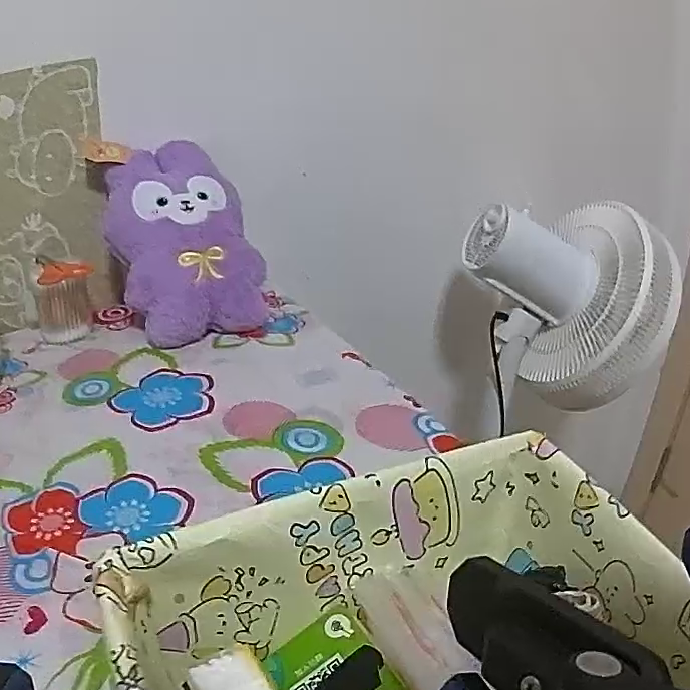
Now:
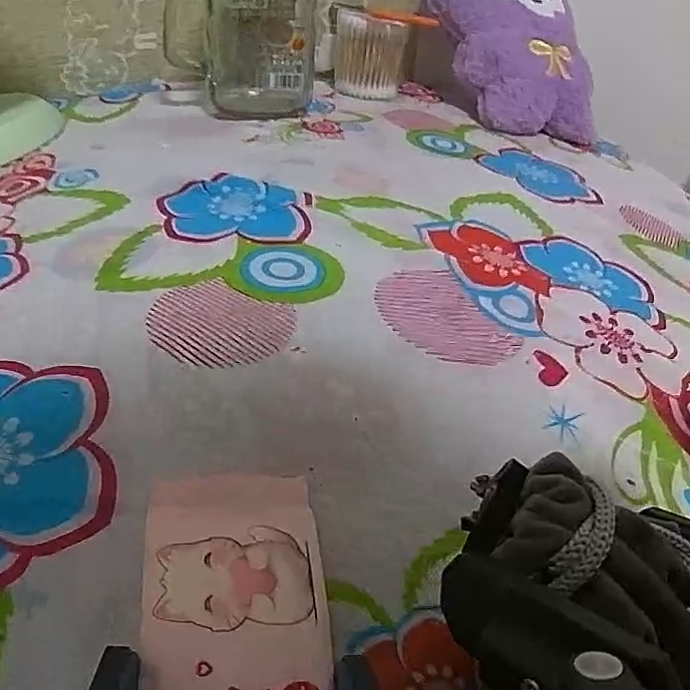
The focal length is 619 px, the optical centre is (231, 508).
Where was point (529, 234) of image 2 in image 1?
[100, 482]
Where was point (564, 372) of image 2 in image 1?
[45, 620]
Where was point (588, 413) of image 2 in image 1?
[46, 652]
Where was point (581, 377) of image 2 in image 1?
[58, 621]
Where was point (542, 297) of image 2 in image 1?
[62, 554]
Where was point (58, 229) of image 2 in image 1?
out of view
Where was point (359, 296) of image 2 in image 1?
out of view
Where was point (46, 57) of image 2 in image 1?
out of view
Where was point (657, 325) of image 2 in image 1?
hidden
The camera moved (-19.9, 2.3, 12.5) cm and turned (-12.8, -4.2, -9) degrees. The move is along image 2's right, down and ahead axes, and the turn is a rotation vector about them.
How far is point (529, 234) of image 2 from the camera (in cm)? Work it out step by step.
Same point in image 1: (100, 482)
Lens distortion: too large to triangulate
Depth ≈ 26.6 cm
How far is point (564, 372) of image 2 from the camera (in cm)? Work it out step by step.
Same point in image 1: (45, 620)
Lens distortion: too large to triangulate
Depth ≈ 19.8 cm
